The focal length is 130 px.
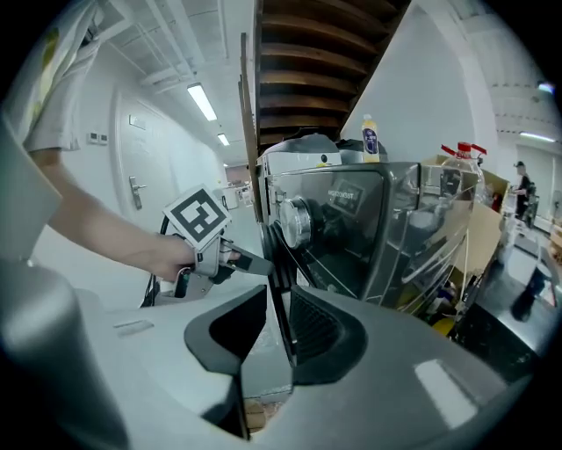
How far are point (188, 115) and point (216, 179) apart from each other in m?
1.861

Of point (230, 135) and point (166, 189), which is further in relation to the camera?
point (230, 135)

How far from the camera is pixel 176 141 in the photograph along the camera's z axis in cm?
173.3

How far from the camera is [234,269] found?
0.633 ft

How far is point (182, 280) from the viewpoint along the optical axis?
14.9 cm

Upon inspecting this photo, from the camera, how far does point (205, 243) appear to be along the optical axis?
0.147 meters

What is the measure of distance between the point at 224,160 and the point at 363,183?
441.7 cm

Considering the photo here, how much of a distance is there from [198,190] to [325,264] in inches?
6.73

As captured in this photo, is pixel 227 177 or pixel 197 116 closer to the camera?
pixel 197 116

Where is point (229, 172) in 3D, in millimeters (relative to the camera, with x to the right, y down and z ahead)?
(-1561, -1552, 3802)

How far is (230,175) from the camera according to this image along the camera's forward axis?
3.827 m

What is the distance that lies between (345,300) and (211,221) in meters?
0.162

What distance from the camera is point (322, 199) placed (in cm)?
11.0

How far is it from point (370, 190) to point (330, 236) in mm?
53

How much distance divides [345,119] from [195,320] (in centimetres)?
205.3

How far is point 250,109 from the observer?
1382 mm

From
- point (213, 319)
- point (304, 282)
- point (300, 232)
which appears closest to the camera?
point (213, 319)

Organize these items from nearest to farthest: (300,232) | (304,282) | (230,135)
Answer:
(300,232), (304,282), (230,135)

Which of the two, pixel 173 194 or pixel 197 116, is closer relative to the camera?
pixel 173 194

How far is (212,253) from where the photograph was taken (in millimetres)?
156

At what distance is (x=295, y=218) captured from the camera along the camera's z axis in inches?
5.34

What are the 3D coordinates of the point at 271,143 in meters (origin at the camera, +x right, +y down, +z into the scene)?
(-0.108, -1.000, 1.526)

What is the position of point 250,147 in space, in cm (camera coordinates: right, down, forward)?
(-39.0, -99.9, 159.0)
